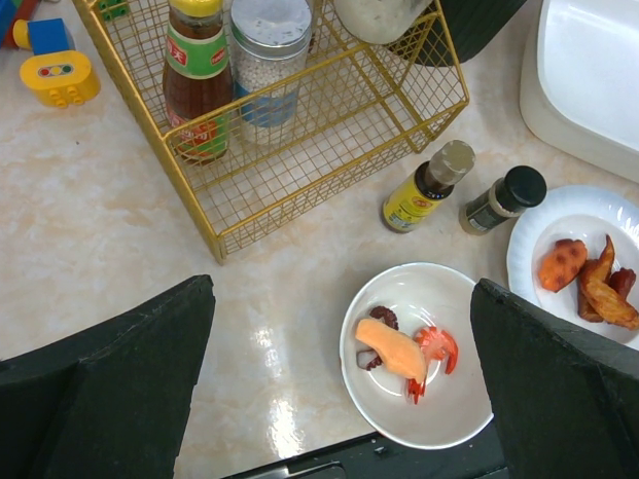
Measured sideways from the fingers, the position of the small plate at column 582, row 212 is 27.3cm right.
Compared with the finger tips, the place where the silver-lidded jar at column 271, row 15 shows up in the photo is higher.
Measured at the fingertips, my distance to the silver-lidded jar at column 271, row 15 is 23.3cm.
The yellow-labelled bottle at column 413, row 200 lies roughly 26.7cm from the fingertips.
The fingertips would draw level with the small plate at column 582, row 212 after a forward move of 25.4cm.
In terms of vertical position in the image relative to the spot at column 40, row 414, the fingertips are further up.
